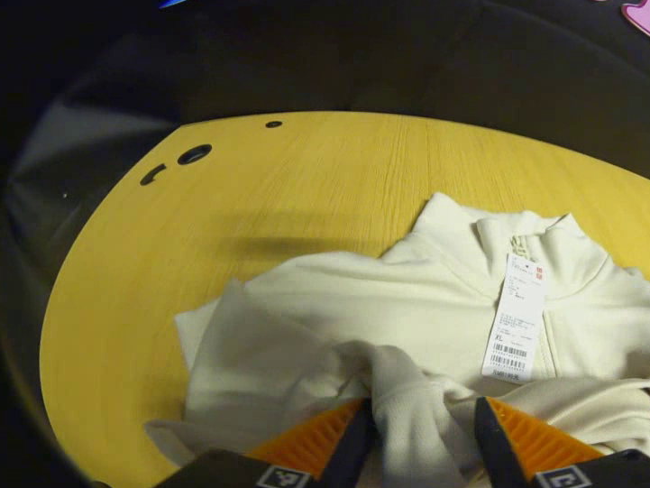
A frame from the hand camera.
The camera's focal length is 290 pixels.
Question: Next: depth of the surface at (451,196) minus depth of the surface at (276,326).
A) 5.0 cm
B) 32.0 cm
C) 9.3 cm
D) 17.3 cm
Answer: C) 9.3 cm

Question: Distance between the surface at (202,161) and the surface at (405,379) please
A) 8.7 cm
B) 18.6 cm
C) 39.8 cm
Answer: C) 39.8 cm

Question: Looking at this photo, what's the depth of the surface at (432,315)?
A) 8.7 cm
B) 17.1 cm
Answer: B) 17.1 cm

Question: Determine whether the surface at (405,379) or the surface at (202,161) is closer to the camera.
A) the surface at (405,379)
B) the surface at (202,161)
Answer: A) the surface at (405,379)

